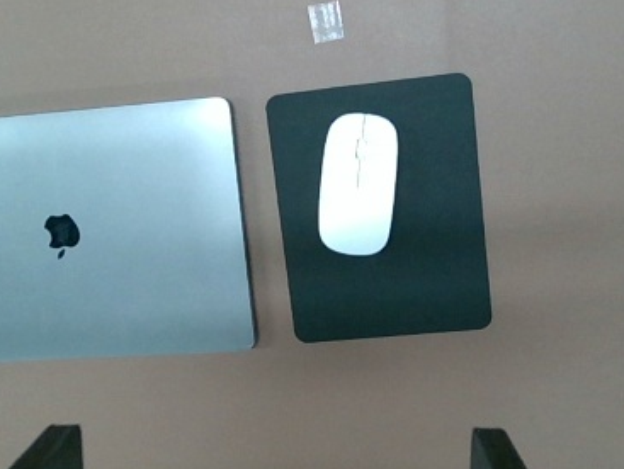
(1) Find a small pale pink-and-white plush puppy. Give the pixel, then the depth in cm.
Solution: There isn't a small pale pink-and-white plush puppy in this view.
